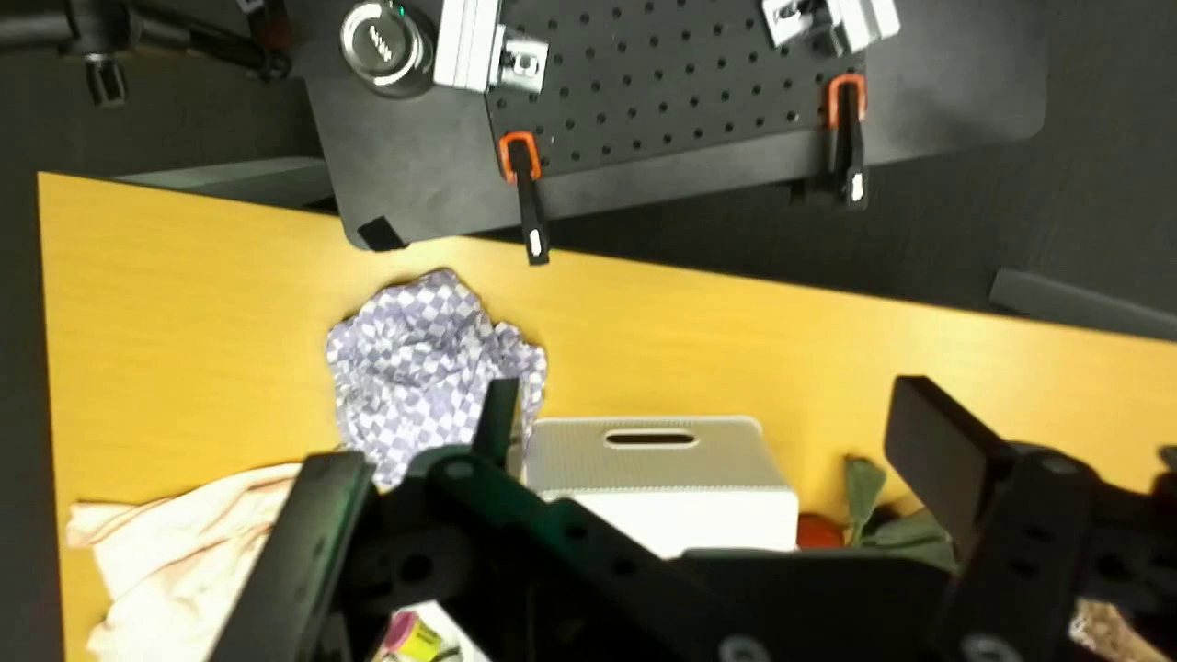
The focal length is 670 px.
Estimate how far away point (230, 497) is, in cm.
82.0
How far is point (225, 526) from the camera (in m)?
0.825
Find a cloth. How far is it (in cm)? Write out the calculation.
Pixel: (418, 352)
Endpoints: (337, 405), (524, 340)
Size in the image = √((524 − 337)² + (405 − 340)²) = 198 px
True size ≈ 20.8 cm
Depth = focal length × true size / size in the image = 670 × 20.8 / 198 = 70.4 cm
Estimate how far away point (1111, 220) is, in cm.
153.2
